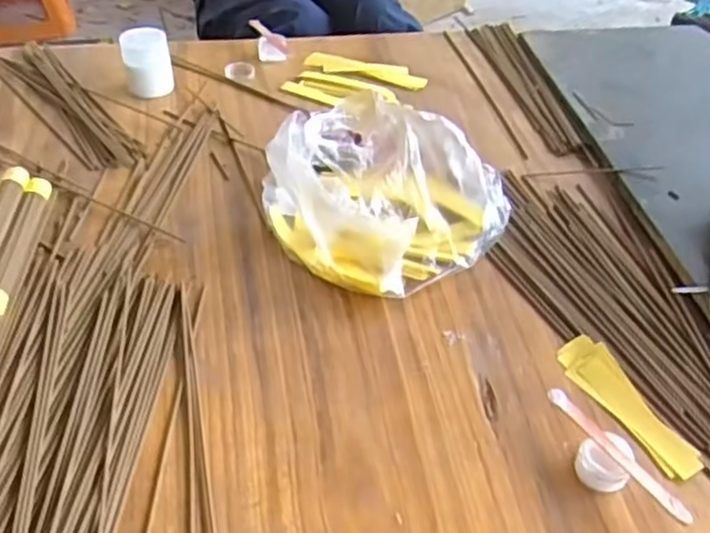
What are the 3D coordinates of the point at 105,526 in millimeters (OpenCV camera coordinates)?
(-162, 169, 460)

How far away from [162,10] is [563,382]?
178.3 cm

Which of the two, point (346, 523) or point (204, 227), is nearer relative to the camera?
point (346, 523)

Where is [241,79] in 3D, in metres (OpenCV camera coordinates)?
(-0.143, -0.236, 0.891)

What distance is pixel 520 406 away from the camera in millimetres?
547

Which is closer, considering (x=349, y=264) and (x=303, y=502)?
(x=303, y=502)

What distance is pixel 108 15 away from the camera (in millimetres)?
1970

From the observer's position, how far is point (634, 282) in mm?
642

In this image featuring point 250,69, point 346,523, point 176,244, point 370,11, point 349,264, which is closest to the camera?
point 346,523

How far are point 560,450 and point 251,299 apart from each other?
282mm

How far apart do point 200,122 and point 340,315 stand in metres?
0.335

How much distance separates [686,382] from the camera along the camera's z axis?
559mm

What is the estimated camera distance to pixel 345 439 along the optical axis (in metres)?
0.521

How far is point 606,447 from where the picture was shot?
495 millimetres

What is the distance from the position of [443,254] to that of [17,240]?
0.385 meters

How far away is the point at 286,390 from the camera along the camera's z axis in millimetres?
549

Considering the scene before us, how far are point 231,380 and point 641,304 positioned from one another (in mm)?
360

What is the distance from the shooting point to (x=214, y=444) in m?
0.512

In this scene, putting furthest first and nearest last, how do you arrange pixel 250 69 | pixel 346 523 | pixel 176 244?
pixel 250 69 > pixel 176 244 > pixel 346 523

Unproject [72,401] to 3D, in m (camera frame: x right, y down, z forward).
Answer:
(-0.209, 0.100, 0.523)

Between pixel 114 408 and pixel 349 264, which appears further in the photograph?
pixel 349 264

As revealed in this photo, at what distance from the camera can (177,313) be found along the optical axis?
59.3cm

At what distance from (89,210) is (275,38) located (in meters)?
0.372
